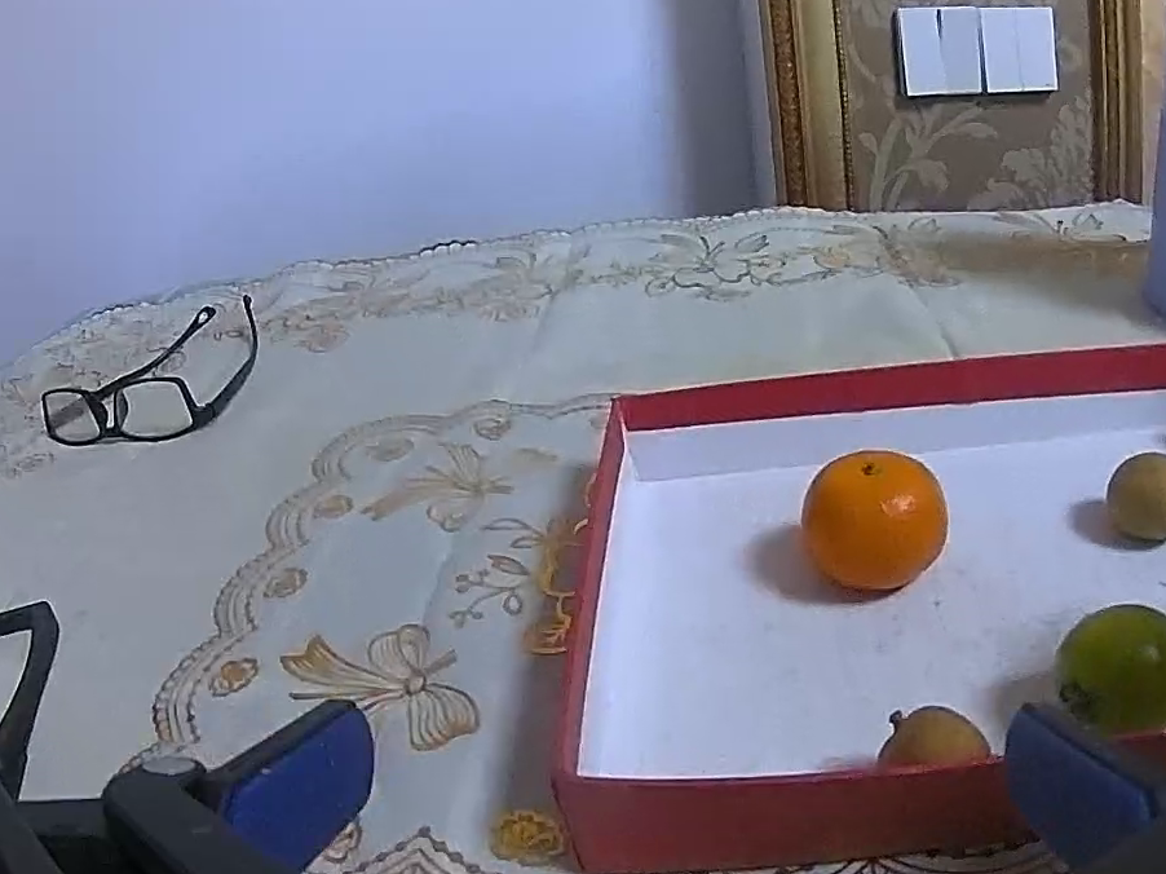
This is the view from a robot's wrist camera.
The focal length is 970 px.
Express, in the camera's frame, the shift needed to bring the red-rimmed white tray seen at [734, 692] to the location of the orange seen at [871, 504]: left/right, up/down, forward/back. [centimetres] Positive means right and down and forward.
[4.0, -5.1, 1.6]
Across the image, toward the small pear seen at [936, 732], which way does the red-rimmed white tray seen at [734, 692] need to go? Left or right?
right
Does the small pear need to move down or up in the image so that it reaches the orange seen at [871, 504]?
up
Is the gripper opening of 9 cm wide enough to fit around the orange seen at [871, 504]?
Yes
